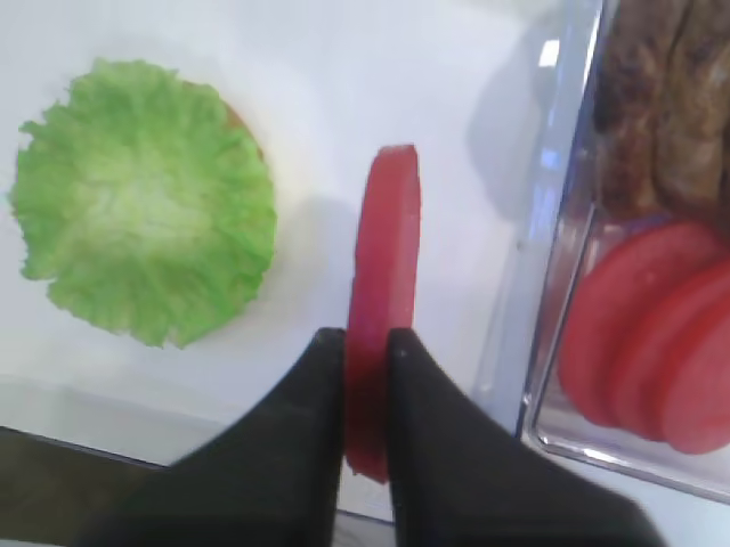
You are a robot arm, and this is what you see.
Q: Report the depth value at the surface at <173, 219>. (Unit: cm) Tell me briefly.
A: Somewhere near 24 centimeters.
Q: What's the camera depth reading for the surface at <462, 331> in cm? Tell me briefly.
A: Roughly 25 centimeters from the viewpoint.
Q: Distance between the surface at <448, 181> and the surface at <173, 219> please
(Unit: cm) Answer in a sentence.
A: That's roughly 12 centimeters.
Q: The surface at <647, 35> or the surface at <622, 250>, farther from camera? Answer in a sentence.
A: I think the surface at <622, 250>.
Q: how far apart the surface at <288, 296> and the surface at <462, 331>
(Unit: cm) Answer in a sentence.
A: It comes to 8 centimeters.
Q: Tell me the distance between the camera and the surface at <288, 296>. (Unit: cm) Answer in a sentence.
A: It's roughly 26 centimeters from the lens.
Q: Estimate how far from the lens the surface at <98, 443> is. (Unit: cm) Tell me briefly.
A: 26 centimeters from the camera.
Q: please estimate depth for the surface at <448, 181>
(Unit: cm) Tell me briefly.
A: 24 centimeters.
